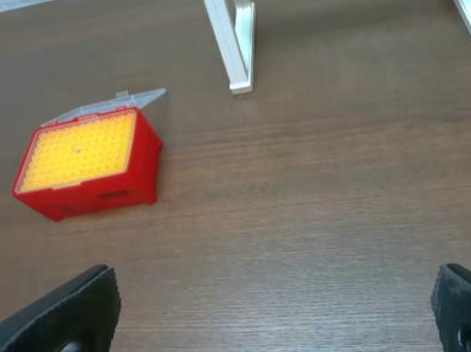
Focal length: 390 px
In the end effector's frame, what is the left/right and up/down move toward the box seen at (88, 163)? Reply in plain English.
The sideways and vertical offset from the gripper's axis to the box seen at (88, 163) is 185 millimeters left and 110 millimeters down.
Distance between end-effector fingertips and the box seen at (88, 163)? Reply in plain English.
The Euclidean distance from the gripper fingertips to the box is 329 millimeters.
